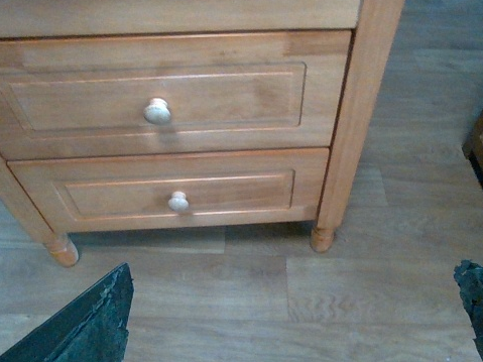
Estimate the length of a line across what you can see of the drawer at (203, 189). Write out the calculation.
Real span ≈ 37.2 cm
Opposite edges: (31, 197), (322, 184)
Apparent span = √((322 − 31)² + (197 − 184)²) = 291 px
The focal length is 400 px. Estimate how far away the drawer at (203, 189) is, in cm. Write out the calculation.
Depth = focal length × real span / apparent span = 400 × 37.2 / 291 = 51.1 cm
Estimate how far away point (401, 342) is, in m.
0.582
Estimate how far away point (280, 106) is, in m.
0.418
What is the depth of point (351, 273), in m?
0.653
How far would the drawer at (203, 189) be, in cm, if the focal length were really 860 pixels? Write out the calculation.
Depth = focal length × real span / apparent span = 860 × 37.2 / 291 = 109.9 cm
